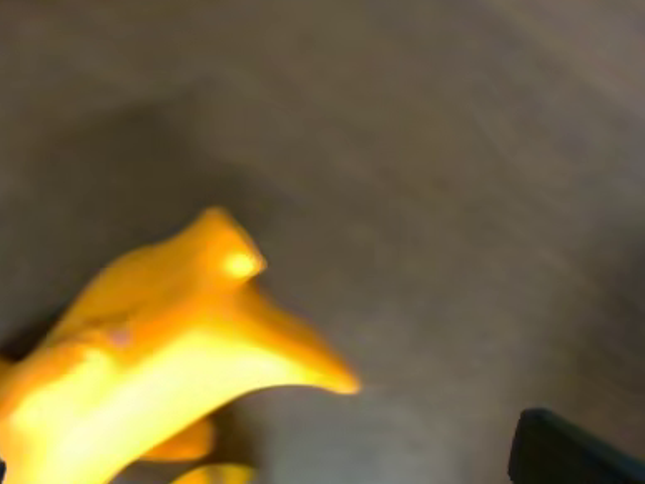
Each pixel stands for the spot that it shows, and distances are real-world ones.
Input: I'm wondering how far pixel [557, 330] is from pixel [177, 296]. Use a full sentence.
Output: The vector from pixel [177, 296] to pixel [557, 330] has a length of 19.0 centimeters.
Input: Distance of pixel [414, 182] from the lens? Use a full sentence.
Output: The depth of pixel [414, 182] is 24.8 centimeters.
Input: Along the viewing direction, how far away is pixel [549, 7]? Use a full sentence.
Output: In camera coordinates, pixel [549, 7] has a depth of 27.3 centimeters.
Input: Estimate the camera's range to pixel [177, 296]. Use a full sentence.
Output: In camera coordinates, pixel [177, 296] has a depth of 15.7 centimeters.
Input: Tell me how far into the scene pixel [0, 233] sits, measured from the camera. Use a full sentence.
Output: Seen from the camera, pixel [0, 233] lies at a depth of 19.7 centimeters.
